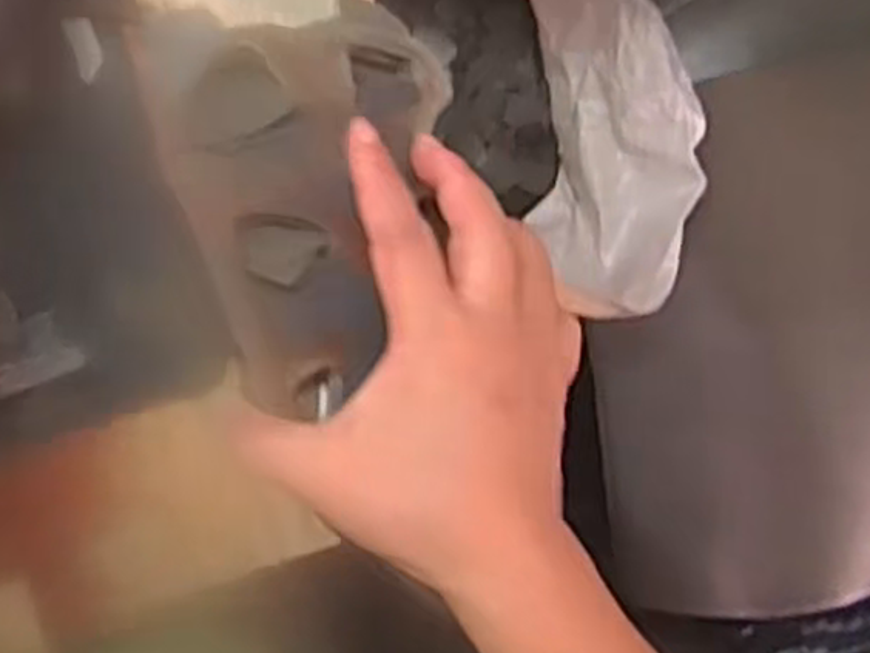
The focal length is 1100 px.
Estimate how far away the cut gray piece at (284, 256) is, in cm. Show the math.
Endpoints: (241, 247), (328, 247)
Physical size: about 3.1 cm
Size in pixels = 328 - 241 = 87 px
Depth = focal length * physical size / size in pixels = 1100 * 3.1 / 87 = 39.2 cm
